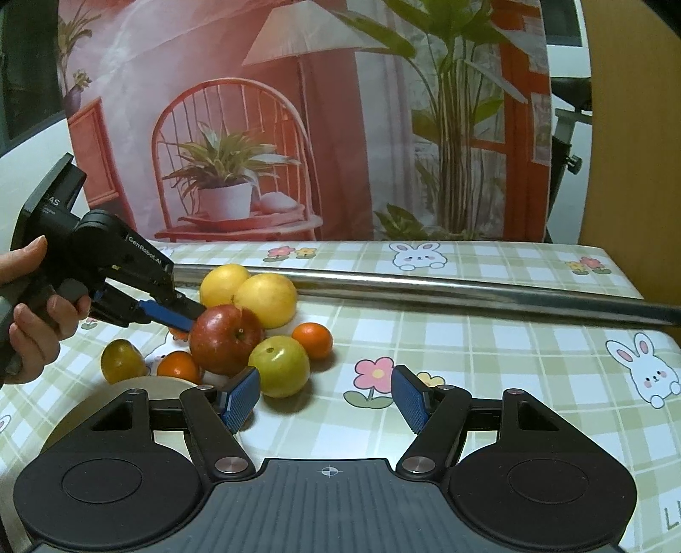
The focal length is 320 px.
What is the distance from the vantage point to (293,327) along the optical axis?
1.040 feet

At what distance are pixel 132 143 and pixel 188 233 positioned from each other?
0.294m

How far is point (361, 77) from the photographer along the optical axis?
489 mm

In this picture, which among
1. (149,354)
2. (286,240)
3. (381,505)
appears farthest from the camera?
(286,240)

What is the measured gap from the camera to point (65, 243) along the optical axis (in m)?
0.172

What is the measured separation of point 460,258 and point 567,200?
26.41 inches

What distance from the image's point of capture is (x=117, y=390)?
0.216 metres

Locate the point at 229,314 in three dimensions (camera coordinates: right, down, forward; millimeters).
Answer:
(-80, 14, 254)

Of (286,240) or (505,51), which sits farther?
(286,240)

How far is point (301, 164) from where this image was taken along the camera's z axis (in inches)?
24.32

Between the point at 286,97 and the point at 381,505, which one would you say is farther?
the point at 286,97

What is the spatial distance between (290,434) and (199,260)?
36.5 centimetres

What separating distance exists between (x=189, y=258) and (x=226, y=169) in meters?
0.260

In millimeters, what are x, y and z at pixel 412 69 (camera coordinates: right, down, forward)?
(158, -420, 462)

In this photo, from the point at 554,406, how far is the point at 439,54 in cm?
58.3

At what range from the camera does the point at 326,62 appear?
481 mm

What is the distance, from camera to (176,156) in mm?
643

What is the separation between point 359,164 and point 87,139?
77.1cm

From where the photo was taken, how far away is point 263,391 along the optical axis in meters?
0.229

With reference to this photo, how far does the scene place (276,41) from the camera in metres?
0.465

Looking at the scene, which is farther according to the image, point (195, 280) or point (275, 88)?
point (275, 88)

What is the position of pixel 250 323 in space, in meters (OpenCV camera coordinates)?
(-0.064, 0.022, 0.266)

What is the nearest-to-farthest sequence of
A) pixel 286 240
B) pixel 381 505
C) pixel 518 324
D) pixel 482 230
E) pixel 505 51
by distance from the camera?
1. pixel 381 505
2. pixel 518 324
3. pixel 505 51
4. pixel 482 230
5. pixel 286 240
